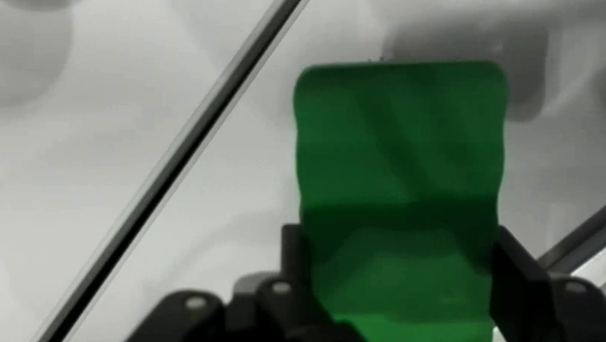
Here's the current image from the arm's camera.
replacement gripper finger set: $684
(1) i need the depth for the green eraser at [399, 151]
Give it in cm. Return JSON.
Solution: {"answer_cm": 15.4}
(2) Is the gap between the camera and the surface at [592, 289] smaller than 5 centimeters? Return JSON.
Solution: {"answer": false}
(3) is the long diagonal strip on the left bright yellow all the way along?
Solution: no, it's dark, not yellow
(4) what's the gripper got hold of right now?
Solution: a green wavy-sided object
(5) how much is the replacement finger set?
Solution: $684
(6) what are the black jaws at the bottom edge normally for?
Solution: gripping and picking things up
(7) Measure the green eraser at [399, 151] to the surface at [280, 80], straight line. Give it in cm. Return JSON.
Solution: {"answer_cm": 10.1}
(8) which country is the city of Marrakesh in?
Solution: Morocco
